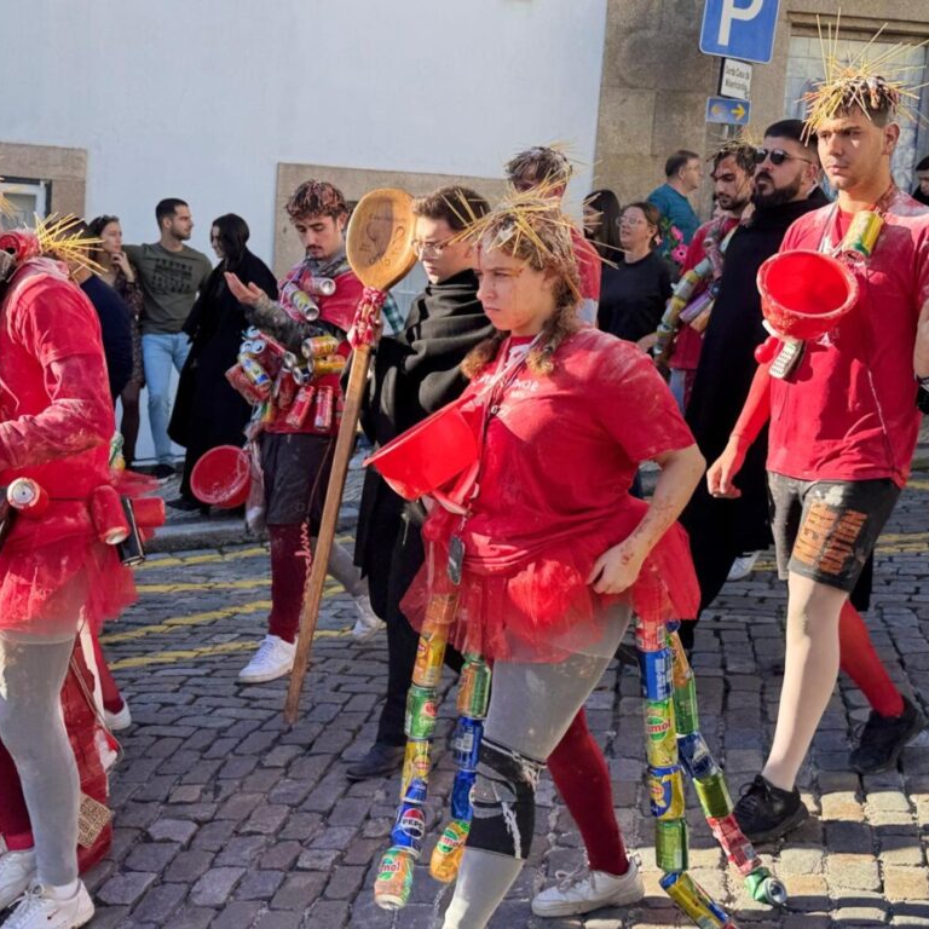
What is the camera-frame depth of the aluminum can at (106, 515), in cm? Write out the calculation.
Edges: (99, 485), (116, 544)
Real span across the view ≈ 15.3 cm
Span in pixels = √((116 - 99)² + (544 - 485)²) = 61 px
Focal length ≈ 1530 px
Distance = focal length × real span / span in pixels = 1530 × 15.3 / 61 = 383.8 cm
